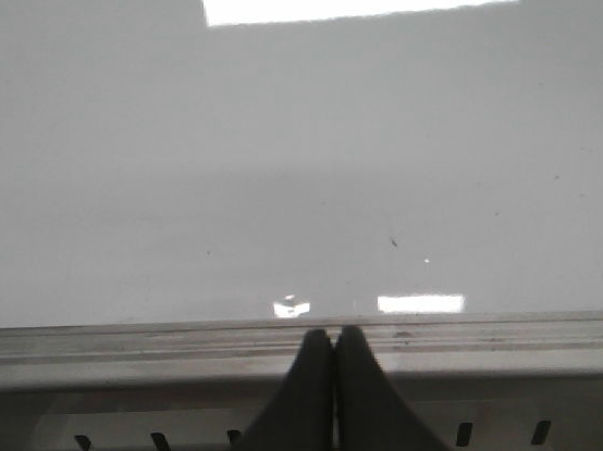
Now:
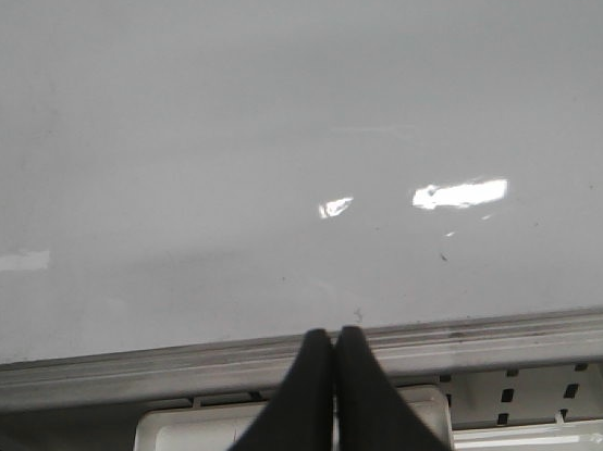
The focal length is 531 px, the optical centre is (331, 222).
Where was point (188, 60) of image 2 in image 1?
[140, 18]
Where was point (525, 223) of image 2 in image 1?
[484, 223]
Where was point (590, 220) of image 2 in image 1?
[553, 226]
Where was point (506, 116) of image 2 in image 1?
[469, 110]
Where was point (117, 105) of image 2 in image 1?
[53, 56]
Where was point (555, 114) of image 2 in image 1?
[519, 113]
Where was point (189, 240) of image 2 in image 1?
[107, 210]
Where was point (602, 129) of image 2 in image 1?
[566, 133]
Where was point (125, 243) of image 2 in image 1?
[31, 207]
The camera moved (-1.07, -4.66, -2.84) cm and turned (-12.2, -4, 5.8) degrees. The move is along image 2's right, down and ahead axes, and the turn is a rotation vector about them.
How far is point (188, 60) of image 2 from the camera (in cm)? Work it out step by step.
Same point in image 1: (140, 18)
Lens distortion: small
Corrected for the turn = (140, 18) rotated by (12.2, 4, -5.8) degrees = (136, -97)
Parallax in y = -97 - 60 = -157 px
Pixels from centre = -97 - 222 = -319 px
Depth = (focal length × move down - pixels from centre × move ahead) / parallax = (531 × (-4.66) - (-319) × (-2.84)) / (-157) = (-2474.46 - 905.96) / (-157) = -3380.42 / (-157) = 21.5 cm
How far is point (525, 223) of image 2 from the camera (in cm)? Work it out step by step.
Same point in image 1: (484, 223)
Lens distortion: small
Corrected for the turn = (484, 223) rotated by (12.2, 4, -5.8) degrees = (523, 89)
Parallax in y = 89 - 223 = -134 px
Pixels from centre = 89 - 222 = -133 px
Depth = (focal length × move down - pixels from centre × move ahead) / parallax = (531 × (-4.66) - (-133) × (-2.84)) / (-134) = (-2474.46 - 377.72) / (-134) = -2852.18 / (-134) = 21.3 cm
